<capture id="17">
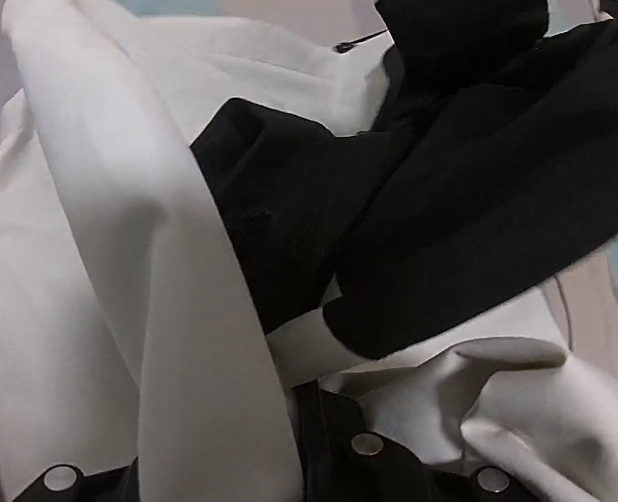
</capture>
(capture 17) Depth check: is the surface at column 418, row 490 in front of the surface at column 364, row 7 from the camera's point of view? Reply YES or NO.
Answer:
YES
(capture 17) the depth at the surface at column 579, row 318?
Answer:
0.325 m
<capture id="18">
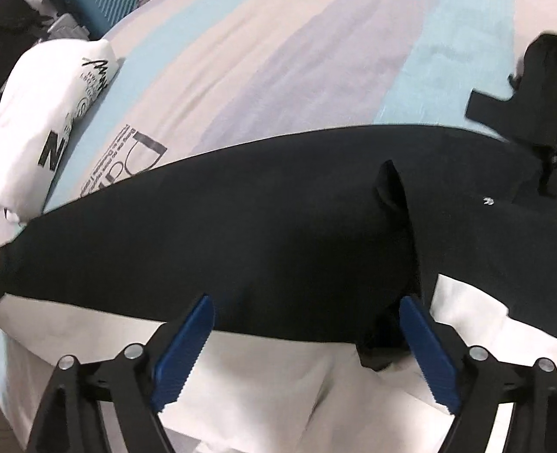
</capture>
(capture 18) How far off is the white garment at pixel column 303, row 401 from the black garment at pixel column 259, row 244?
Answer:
0.111 m
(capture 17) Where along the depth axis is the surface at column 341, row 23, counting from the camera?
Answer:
0.396 m
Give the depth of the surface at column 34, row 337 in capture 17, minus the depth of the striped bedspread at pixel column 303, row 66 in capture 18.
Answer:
-0.061 m
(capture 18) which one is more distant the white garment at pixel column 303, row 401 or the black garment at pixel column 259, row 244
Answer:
the black garment
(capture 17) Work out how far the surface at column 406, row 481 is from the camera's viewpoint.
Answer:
0.063 m
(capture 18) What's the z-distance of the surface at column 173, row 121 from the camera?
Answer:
0.266 m
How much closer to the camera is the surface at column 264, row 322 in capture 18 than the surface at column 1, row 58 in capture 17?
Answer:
0.112 m
